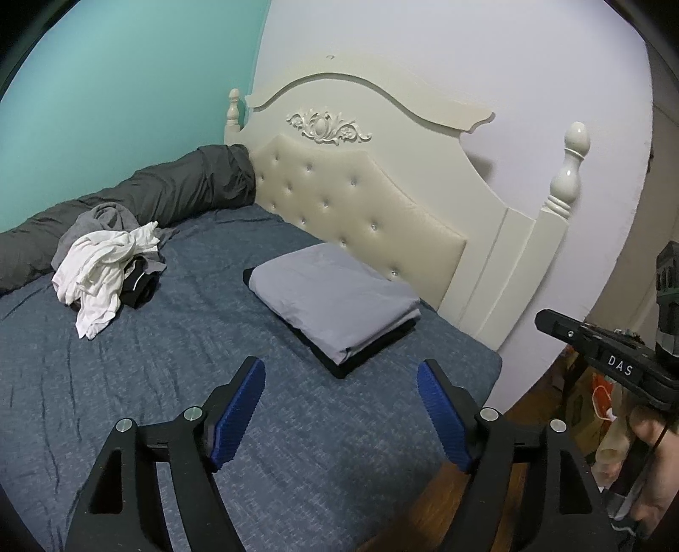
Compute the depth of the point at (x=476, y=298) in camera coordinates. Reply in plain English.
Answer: Approximately 56.7 cm.
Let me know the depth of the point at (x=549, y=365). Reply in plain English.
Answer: It's roughly 52.3 cm from the lens.
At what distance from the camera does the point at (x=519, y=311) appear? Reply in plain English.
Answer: Around 48.0 cm.
